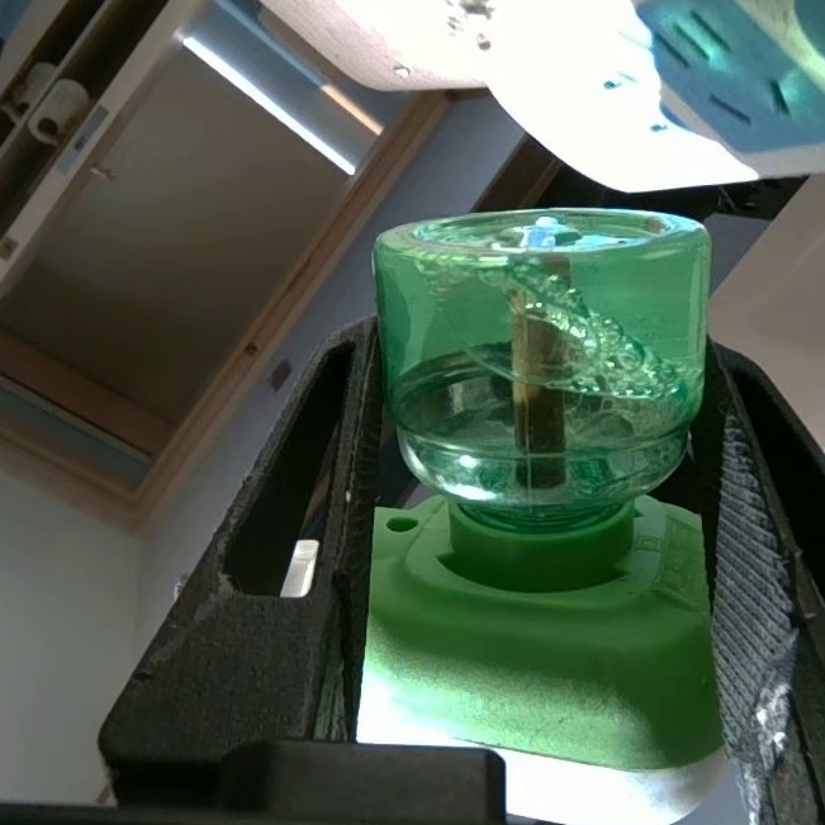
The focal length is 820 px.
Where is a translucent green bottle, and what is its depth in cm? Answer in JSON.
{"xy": [541, 299], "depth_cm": 10.5}
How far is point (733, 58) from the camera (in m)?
0.119
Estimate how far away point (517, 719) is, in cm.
11.4
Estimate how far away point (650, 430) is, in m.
0.113
